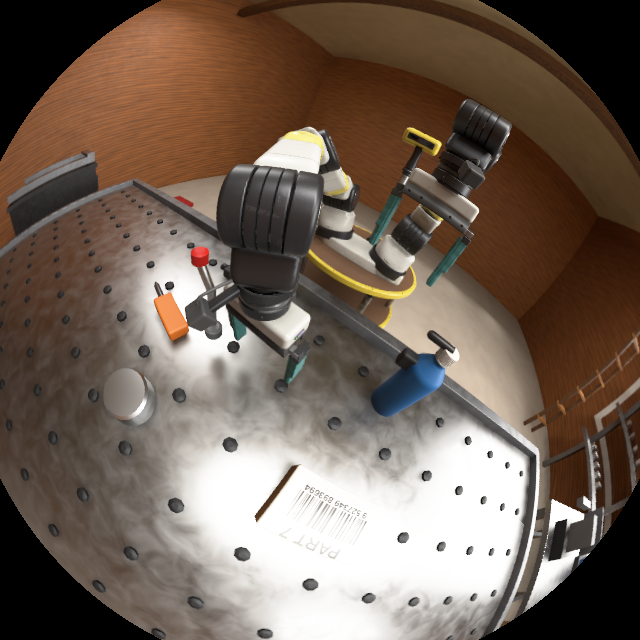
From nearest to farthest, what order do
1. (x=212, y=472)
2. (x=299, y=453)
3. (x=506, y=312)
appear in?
(x=212, y=472), (x=299, y=453), (x=506, y=312)

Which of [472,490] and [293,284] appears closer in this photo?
[293,284]

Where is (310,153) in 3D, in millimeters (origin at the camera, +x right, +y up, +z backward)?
(-10, 181, -185)

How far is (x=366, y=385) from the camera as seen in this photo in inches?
18.81

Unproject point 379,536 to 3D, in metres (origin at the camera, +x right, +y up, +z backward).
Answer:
(0.112, -0.409, -0.247)

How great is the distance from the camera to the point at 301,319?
246mm

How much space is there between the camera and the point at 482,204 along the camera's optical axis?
3.642 meters

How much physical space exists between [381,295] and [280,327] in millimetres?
573

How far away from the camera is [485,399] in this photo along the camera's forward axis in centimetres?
185.6

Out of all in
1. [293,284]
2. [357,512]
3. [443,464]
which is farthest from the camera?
[443,464]

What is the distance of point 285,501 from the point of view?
0.226 m

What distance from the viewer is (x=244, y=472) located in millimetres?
280

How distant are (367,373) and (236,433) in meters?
0.317

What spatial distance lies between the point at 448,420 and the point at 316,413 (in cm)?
38.3

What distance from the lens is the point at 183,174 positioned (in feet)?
9.699

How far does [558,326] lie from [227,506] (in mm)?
6118

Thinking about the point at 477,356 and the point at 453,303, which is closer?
the point at 477,356

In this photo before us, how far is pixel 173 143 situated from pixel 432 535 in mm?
5046

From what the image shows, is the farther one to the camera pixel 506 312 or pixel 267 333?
pixel 506 312

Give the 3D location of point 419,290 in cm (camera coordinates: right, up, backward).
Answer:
(143.4, 42.5, -285.7)

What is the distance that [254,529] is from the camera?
215 millimetres

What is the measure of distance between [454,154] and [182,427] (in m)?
0.597

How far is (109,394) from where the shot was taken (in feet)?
0.735
